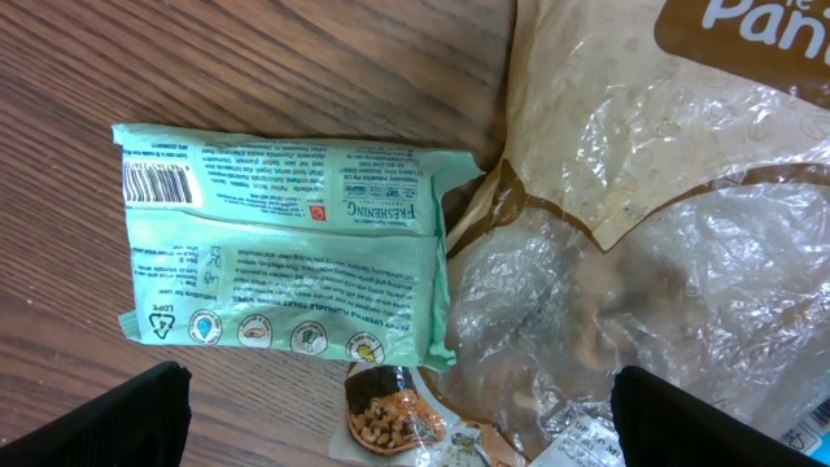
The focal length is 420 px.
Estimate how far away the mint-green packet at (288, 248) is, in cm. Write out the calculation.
True size ≈ 6.7 cm
Endpoints: (280, 347), (297, 141)
Apparent size = √((297 − 280)² + (347 − 141)²) = 207 px
Distance from the camera = focal length × true size / apparent size = 420 × 6.7 / 207 = 13.6 cm
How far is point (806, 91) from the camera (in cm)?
9.5
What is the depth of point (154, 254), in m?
0.14
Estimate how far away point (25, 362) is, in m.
0.19
